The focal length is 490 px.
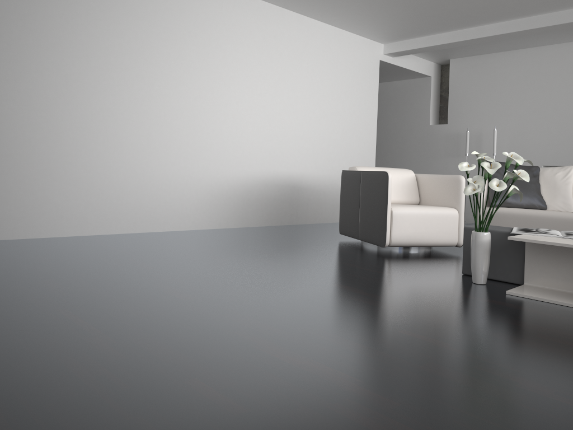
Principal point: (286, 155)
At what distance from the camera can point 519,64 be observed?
693cm

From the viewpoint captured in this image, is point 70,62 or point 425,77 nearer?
point 70,62

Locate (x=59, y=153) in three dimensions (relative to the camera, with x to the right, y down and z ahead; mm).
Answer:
(-1838, -22, 3992)

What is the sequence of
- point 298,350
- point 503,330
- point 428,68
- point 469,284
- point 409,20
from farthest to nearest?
point 428,68, point 409,20, point 469,284, point 503,330, point 298,350

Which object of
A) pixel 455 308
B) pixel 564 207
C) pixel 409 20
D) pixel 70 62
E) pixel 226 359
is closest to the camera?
pixel 226 359

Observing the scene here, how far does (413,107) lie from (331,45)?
249 cm

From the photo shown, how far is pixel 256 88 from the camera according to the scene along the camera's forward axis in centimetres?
540

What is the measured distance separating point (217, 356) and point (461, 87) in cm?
682

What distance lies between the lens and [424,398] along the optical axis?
1.38 m

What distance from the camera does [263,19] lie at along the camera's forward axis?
5466 mm

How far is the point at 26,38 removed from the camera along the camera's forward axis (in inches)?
150

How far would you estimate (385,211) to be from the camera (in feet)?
12.9

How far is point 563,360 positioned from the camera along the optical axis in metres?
1.72

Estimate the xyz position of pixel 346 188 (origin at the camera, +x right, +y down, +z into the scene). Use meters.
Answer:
(0.56, 0.31, 4.61)

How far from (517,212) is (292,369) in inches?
141

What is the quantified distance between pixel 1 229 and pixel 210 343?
8.96ft

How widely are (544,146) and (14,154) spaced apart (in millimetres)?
6244

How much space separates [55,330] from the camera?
178 centimetres

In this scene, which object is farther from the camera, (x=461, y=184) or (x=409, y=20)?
(x=409, y=20)

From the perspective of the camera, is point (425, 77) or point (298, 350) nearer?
point (298, 350)

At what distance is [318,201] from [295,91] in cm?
138

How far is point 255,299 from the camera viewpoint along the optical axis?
2.35 m

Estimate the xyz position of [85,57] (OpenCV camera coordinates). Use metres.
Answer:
(-1.68, -0.82, 4.13)
